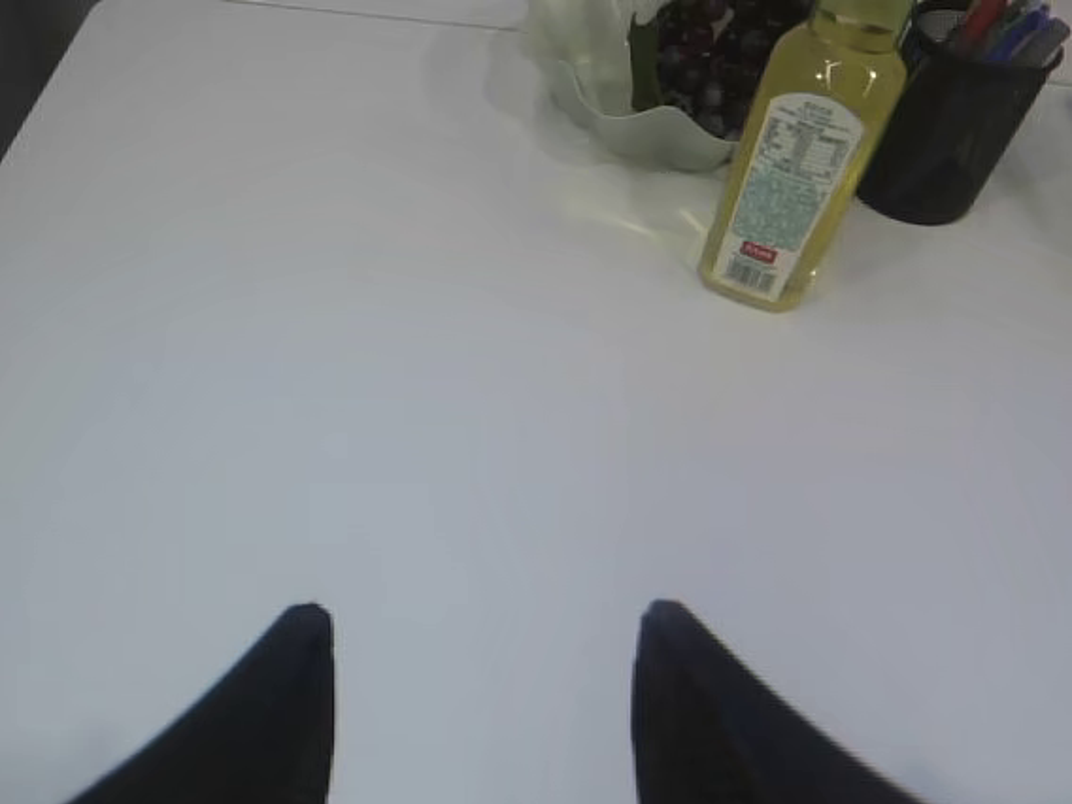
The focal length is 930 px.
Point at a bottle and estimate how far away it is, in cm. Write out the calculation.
Pixel: (831, 85)
Edges: (750, 118), (864, 167)
Size in the image = sqrt((864 - 750)^2 + (167 - 118)^2) = 124 px
Real size: about 5.8 cm
Distance from the camera = focal length * real size / size in the image = 930 * 5.8 / 124 = 43.5 cm
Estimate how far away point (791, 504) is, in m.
0.429
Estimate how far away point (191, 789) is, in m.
0.077
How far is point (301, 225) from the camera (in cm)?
53.0
